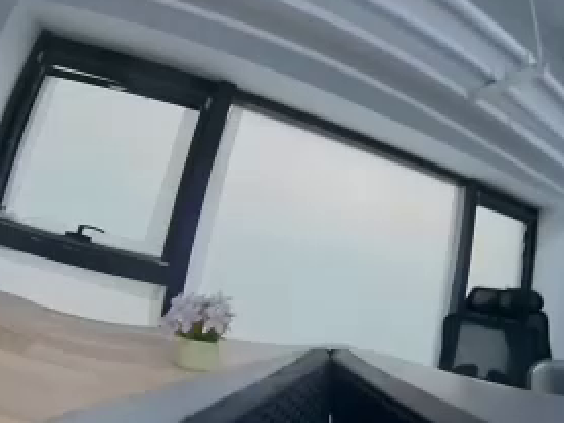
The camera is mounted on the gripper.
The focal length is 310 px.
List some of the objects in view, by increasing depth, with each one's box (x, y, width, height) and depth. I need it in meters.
potted purple flower: [161, 292, 74, 80], 0.718 m
black mesh office chair: [439, 288, 113, 100], 1.426 m

